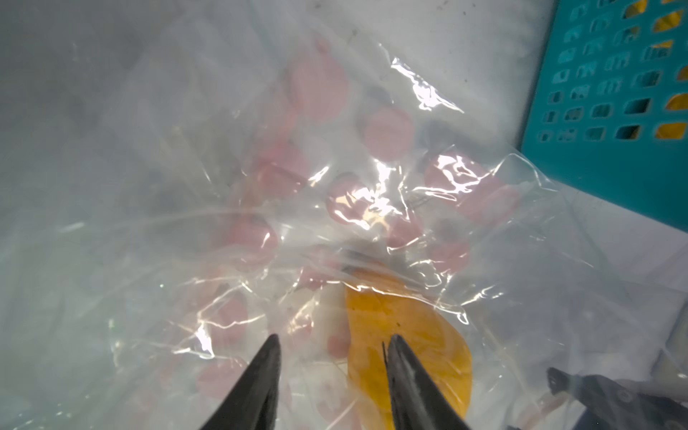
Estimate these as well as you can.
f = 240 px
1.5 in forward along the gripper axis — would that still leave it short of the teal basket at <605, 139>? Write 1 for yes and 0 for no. 1
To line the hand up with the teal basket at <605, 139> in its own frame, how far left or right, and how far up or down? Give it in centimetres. 13.2 cm to the right; 6.4 cm up.
